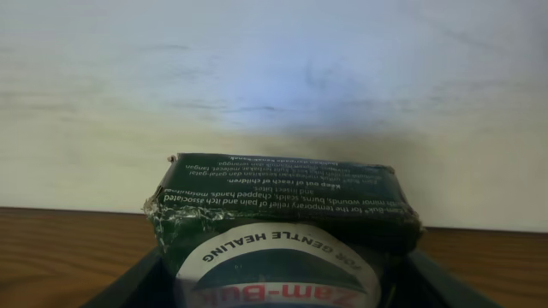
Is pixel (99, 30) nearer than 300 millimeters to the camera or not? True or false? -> true
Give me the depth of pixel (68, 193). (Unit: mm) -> about 285 millimeters
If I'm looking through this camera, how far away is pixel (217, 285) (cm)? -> about 6.8 centimeters
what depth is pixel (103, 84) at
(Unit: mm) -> about 178 millimeters
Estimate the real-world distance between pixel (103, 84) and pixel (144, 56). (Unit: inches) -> about 1.6 inches
